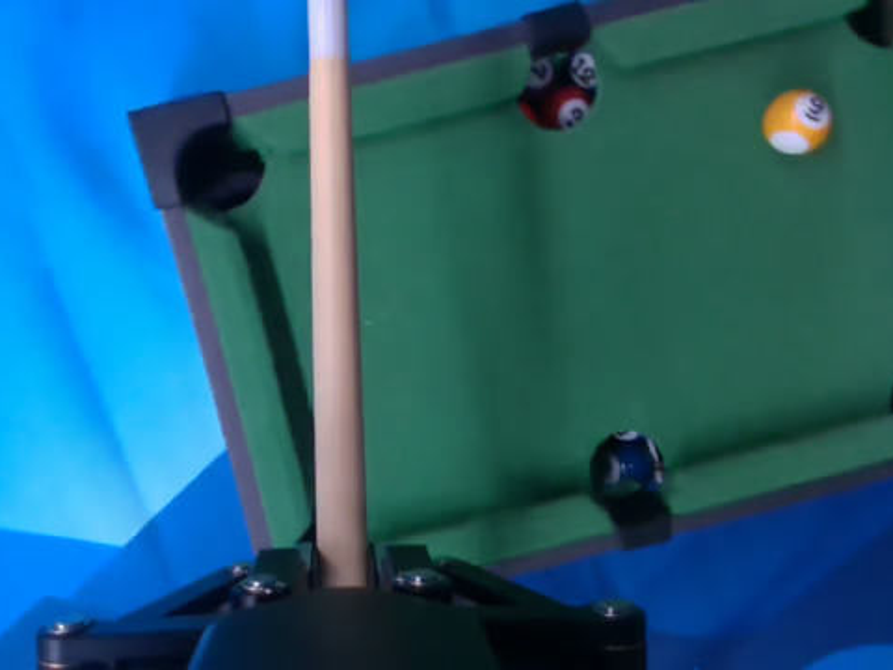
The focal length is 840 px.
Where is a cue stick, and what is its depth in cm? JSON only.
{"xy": [341, 505], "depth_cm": 16.6}
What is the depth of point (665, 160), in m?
0.366
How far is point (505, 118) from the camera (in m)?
0.359
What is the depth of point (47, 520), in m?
0.432
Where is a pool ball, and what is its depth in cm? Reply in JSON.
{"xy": [795, 123], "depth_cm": 34.3}
